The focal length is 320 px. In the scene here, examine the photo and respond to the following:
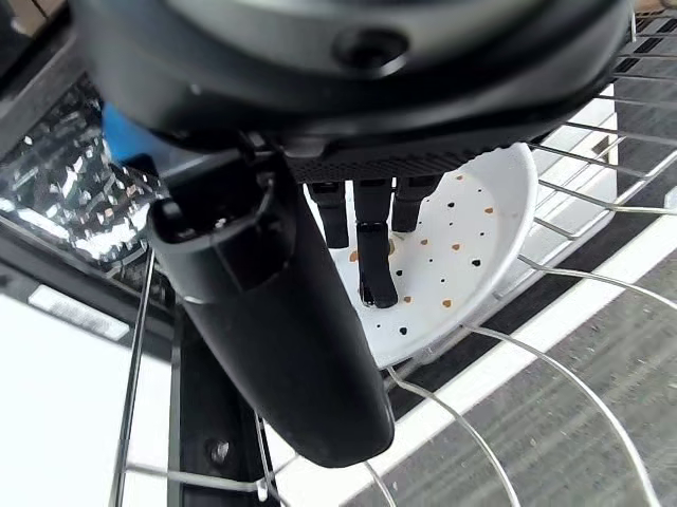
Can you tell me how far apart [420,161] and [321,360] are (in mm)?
52

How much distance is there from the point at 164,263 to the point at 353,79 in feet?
0.155

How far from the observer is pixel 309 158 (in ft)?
0.216

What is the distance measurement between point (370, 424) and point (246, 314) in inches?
2.07

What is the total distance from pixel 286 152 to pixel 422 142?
0.087 feet

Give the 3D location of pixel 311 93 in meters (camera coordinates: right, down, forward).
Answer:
(-0.004, -0.027, 0.050)

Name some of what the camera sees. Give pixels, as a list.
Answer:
- plate [455, 238]

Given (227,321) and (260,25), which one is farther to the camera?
(227,321)

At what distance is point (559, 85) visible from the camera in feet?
0.166

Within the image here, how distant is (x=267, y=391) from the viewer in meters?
0.077

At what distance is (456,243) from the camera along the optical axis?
18.8cm

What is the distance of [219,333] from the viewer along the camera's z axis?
0.069 m

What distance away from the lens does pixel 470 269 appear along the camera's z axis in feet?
0.562

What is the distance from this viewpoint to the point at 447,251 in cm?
18.8

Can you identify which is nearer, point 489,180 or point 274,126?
point 274,126

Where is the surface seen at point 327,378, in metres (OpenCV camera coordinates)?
(-0.002, 0.028, 0.078)

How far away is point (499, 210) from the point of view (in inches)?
7.15

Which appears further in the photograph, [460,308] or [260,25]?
[460,308]
